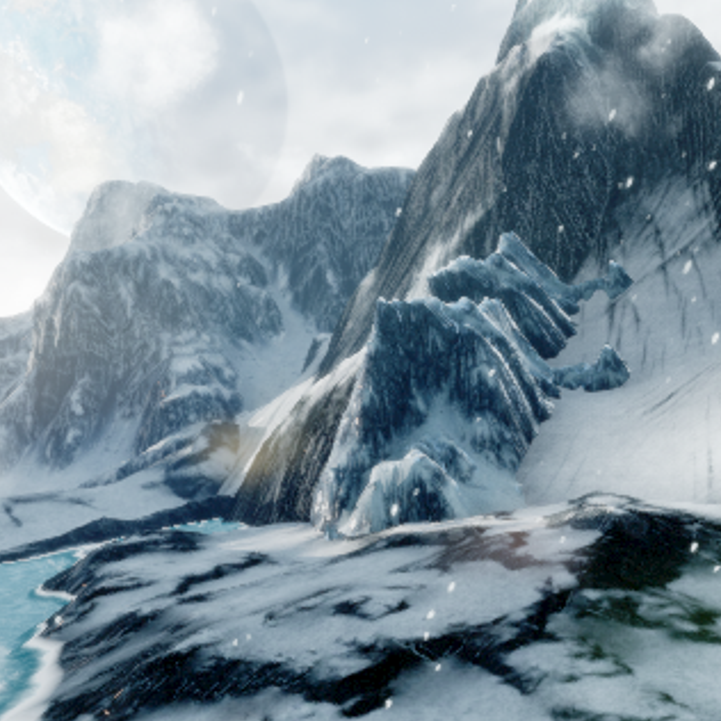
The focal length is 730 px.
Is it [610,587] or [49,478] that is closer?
[610,587]

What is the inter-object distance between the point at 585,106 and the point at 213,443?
29.1m

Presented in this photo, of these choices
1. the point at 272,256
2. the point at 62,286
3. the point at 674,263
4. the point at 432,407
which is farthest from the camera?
the point at 272,256

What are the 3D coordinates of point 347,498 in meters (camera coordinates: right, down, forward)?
(-0.40, 4.41, 22.40)

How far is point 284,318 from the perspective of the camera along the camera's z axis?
7026 centimetres

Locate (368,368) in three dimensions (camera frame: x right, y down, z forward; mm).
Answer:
(270, 460, 25754)

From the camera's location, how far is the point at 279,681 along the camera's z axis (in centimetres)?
823

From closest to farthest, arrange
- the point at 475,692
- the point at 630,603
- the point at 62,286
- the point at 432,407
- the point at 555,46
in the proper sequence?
the point at 475,692 → the point at 630,603 → the point at 432,407 → the point at 555,46 → the point at 62,286

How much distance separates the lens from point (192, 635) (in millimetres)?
10328

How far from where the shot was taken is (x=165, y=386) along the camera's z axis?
56.9 m

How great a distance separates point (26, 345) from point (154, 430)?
35.4 metres

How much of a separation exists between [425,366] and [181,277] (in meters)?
50.2

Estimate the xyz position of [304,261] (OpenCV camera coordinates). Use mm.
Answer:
(-5643, -9274, 76429)

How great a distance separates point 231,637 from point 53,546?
22692 mm

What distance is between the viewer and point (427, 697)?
24.4 ft

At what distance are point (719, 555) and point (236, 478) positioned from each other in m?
33.0

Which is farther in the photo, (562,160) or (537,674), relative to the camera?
(562,160)

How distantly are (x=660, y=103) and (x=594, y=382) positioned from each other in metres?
23.5

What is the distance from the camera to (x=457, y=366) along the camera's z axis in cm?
2536

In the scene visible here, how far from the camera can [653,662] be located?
751 centimetres

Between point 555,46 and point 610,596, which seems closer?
point 610,596

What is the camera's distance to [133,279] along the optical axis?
2745 inches

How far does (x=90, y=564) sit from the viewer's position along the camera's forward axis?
797 inches
